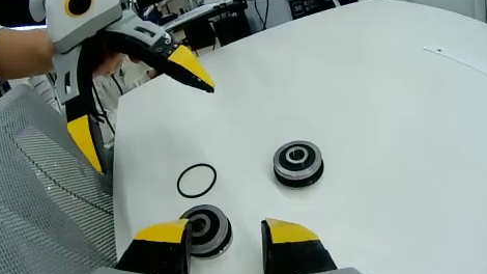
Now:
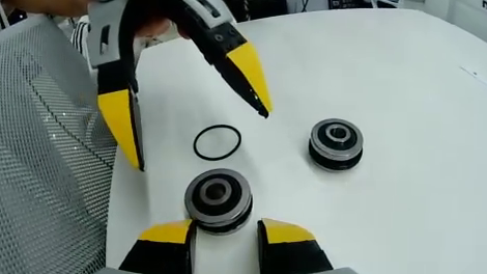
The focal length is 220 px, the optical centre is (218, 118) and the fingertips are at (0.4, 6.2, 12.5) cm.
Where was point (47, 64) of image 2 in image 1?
[37, 132]
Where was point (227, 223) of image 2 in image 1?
[210, 250]
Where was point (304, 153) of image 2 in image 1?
[271, 176]
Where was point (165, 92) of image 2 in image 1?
[145, 138]
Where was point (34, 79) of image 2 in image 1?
[28, 149]
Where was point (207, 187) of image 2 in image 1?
[192, 221]
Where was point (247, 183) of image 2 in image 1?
[223, 214]
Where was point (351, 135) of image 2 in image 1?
[309, 153]
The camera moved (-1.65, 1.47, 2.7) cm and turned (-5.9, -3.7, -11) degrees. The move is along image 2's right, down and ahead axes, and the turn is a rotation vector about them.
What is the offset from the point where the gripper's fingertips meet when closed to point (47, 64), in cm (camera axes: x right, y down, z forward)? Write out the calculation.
In image 1: (37, 132)
Lens distortion: too large to triangulate
Depth: about 17.9 cm
Right of the camera: about -18.5 cm
Down from the camera: about -5.8 cm
From the fingertips = (right, down, depth) - fingertips = (-18.5, -5.8, 17.9) - (0.4, 6.2, 12.5) = (-18.9, -12.0, 5.4) cm
Is that point where the fingertips would close? no
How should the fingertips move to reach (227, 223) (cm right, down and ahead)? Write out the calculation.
In image 1: (210, 250)
Lens distortion: too large to triangulate
Depth: about 11.5 cm
Right of the camera: about 0.5 cm
Down from the camera: about 6.0 cm
From the fingertips = (right, down, depth) - fingertips = (0.5, 6.0, 11.5) - (0.4, 6.2, 12.5) = (0.1, -0.2, -1.0) cm
Is that point where the fingertips would close? yes
